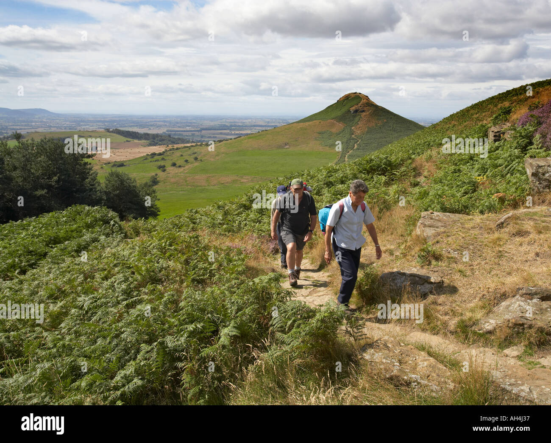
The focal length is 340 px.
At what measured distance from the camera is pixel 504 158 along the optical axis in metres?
11.5

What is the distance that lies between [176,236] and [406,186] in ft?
28.0

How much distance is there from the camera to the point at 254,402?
386 centimetres

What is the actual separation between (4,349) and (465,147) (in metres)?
18.3

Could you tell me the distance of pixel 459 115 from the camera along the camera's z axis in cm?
3228

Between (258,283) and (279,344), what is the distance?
1.44 metres

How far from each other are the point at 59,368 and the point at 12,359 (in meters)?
1.63

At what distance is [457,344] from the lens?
15.8ft

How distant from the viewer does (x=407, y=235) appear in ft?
28.1

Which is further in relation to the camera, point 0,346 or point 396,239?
point 396,239

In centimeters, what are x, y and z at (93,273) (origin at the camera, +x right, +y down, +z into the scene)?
(-472, 134, 877)

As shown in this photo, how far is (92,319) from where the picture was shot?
20.4 feet

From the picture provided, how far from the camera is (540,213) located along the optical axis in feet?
25.1

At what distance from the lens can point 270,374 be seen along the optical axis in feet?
13.7

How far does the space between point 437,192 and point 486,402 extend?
26.0 feet

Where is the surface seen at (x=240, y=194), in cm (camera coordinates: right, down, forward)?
(-192, -145, 1859)

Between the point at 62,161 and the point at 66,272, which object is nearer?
the point at 66,272

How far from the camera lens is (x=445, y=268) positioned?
260 inches

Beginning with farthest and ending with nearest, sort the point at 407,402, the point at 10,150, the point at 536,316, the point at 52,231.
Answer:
the point at 10,150, the point at 52,231, the point at 536,316, the point at 407,402

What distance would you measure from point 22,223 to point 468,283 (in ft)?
61.2

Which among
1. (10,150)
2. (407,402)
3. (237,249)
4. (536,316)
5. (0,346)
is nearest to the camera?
(407,402)

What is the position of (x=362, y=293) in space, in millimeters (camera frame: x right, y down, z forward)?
(1641, 1360, 6414)
